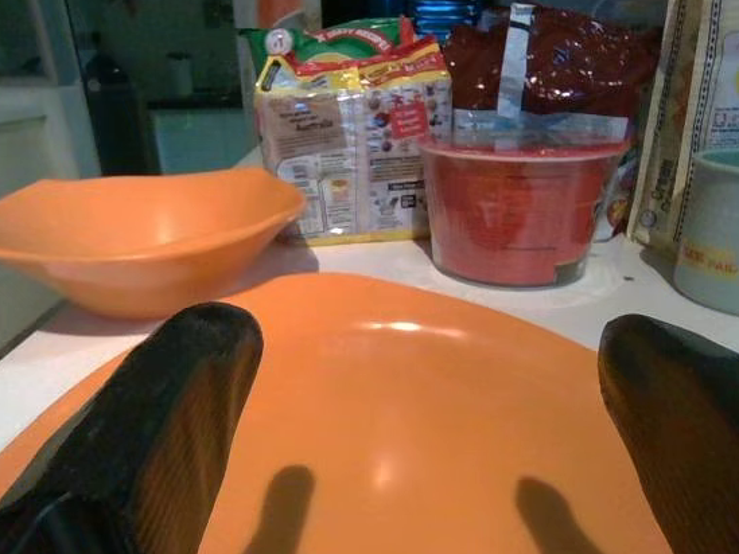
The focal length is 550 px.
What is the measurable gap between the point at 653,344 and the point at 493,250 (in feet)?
0.832

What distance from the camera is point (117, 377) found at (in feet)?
0.235

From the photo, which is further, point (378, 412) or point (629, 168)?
point (629, 168)

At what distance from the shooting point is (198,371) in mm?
76

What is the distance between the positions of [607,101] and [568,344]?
221 millimetres

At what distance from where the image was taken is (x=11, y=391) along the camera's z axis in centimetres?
24.7

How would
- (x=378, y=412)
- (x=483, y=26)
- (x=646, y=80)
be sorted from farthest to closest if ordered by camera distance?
(x=483, y=26)
(x=646, y=80)
(x=378, y=412)

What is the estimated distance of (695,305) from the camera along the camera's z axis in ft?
1.021

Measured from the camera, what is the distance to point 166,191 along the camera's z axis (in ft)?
1.317

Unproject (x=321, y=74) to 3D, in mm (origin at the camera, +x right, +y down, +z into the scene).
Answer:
(-37, -153, 415)

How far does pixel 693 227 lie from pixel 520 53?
0.171 m

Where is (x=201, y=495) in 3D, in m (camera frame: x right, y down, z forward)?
(-0.024, 0.031, 0.077)

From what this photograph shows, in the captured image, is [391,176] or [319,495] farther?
[391,176]

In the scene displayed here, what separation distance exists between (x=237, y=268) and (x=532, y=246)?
0.174m

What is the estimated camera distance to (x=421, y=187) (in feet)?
1.367

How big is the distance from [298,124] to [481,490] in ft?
0.973

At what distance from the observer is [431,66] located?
403mm

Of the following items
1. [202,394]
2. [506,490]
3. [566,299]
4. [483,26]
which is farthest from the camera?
[483,26]

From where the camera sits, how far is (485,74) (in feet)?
1.320

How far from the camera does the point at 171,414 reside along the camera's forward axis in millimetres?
66

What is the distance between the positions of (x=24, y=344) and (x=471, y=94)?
333mm

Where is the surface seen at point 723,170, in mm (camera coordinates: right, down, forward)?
(187, -57, 281)

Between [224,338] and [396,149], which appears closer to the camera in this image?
[224,338]
